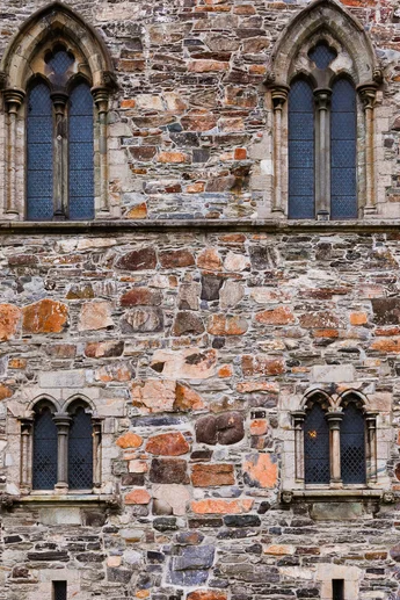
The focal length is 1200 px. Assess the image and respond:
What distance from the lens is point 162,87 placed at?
39.6 feet

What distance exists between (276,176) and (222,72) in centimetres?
120

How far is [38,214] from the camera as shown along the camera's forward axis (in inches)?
479

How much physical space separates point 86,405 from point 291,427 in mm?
1979

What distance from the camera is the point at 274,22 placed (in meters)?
12.2

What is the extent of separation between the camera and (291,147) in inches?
481

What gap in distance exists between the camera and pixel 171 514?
37.2 feet

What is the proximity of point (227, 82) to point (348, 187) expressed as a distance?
1.61 m

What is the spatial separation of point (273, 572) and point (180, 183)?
12.6 ft

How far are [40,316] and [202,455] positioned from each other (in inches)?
81.7

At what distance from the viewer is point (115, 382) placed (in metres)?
11.6

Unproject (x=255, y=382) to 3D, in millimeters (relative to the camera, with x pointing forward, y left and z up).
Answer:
(11560, -534, -790)

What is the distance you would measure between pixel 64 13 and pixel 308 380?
4.43 m

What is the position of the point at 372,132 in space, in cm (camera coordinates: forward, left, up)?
(1203, -172, 167)

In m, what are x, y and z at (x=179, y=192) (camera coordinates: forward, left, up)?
(11.90, 0.21, 1.07)

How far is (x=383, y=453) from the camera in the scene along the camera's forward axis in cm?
1144

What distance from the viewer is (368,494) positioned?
11288 millimetres

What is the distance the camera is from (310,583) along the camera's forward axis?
11.2 meters
